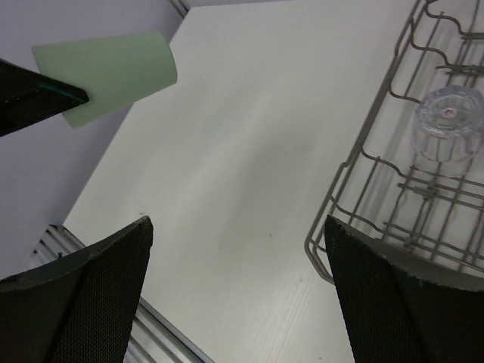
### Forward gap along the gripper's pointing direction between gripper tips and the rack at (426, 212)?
around 0.133 metres

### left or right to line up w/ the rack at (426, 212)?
right

